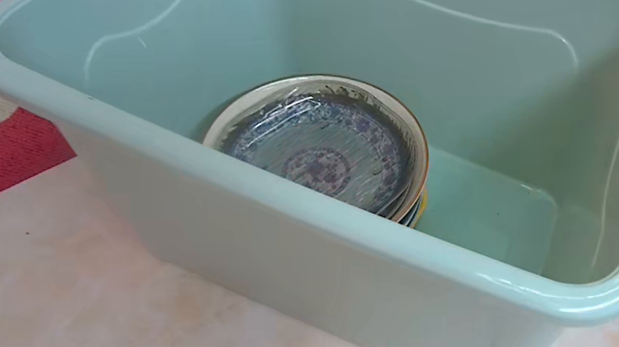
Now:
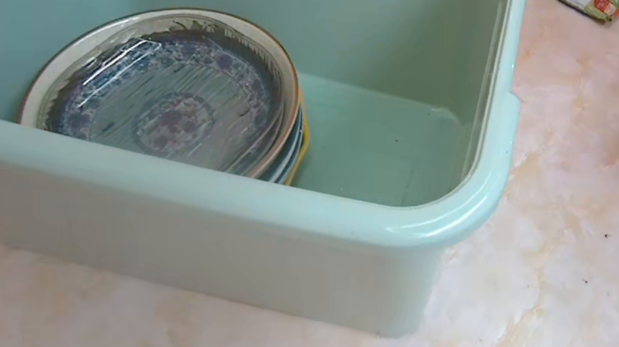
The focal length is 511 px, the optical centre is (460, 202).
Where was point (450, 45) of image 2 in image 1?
[562, 136]
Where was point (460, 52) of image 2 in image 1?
[570, 143]
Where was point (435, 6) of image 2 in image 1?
[556, 102]
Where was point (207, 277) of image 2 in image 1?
[337, 315]
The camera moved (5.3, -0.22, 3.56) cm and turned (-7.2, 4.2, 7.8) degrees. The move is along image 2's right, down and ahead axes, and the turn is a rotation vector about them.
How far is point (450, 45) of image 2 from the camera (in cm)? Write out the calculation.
Match in image 1: (562, 136)
Lens distortion: small, but non-square pixels can throw off triangulation
Estimated depth ~ 40.8 cm
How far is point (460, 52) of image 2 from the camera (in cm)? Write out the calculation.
Match in image 1: (570, 143)
Lens distortion: small, but non-square pixels can throw off triangulation
Estimated depth ~ 41.0 cm
